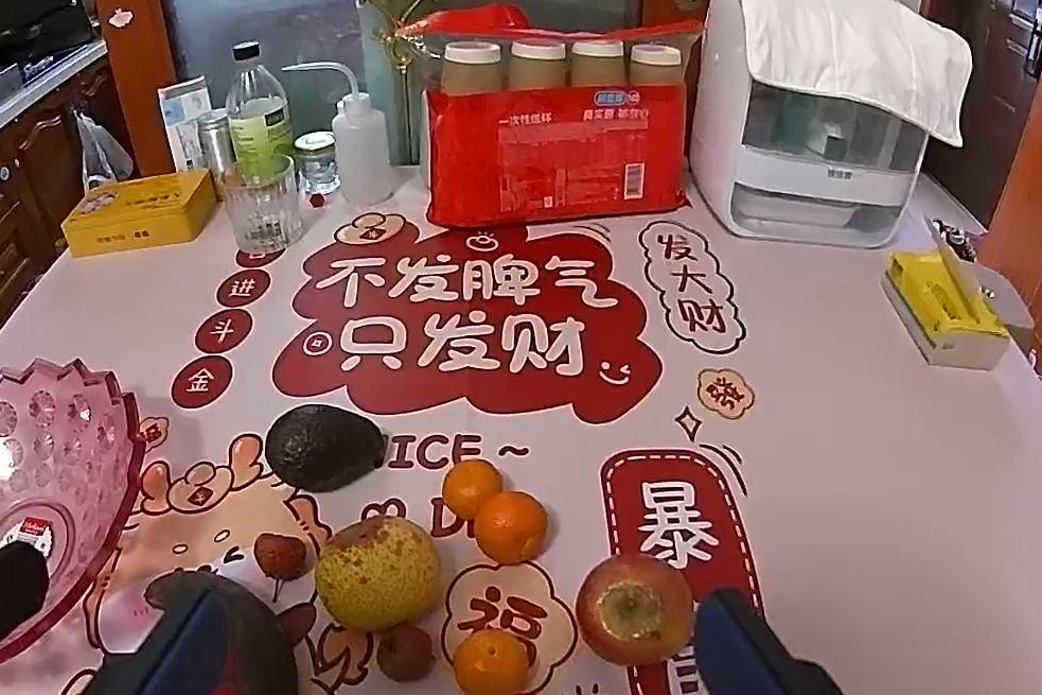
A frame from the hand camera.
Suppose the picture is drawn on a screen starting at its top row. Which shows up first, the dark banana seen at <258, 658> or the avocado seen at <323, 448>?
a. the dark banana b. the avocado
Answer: b
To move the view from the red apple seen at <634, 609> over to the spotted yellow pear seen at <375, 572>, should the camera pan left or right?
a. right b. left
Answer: b
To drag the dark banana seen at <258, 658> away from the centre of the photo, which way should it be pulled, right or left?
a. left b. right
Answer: a
